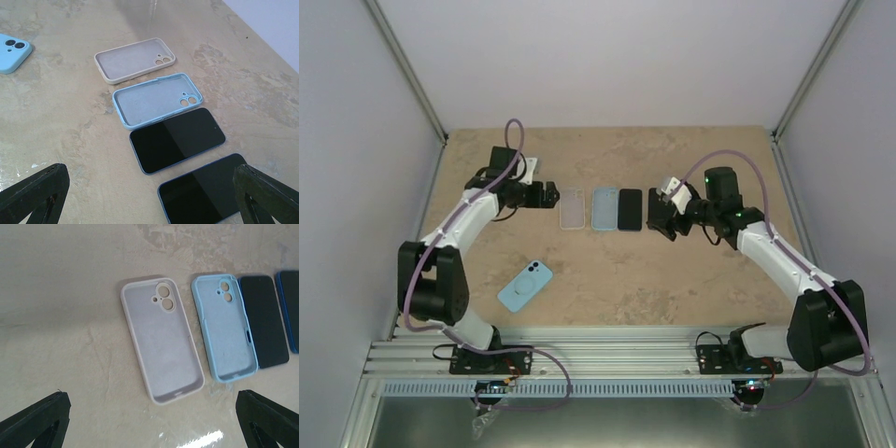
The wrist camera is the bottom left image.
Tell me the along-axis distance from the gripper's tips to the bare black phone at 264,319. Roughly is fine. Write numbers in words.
twenty centimetres
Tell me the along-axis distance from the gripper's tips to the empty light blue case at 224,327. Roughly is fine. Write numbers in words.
seventeen centimetres
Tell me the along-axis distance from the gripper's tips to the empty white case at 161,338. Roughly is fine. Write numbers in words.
fourteen centimetres
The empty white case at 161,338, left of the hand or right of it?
right
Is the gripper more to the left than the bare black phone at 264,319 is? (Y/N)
Y
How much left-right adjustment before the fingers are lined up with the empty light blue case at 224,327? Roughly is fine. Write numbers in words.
right: ten centimetres
